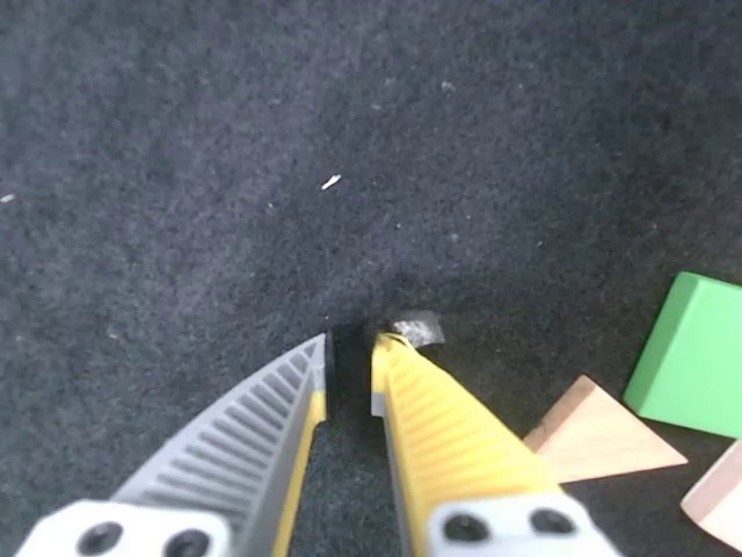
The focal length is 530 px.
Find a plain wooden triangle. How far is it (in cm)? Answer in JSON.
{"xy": [597, 431], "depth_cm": 12.7}
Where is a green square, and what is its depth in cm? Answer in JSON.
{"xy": [693, 353], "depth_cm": 12.2}
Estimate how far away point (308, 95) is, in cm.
11.0
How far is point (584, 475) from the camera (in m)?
0.131
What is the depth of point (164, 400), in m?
0.126
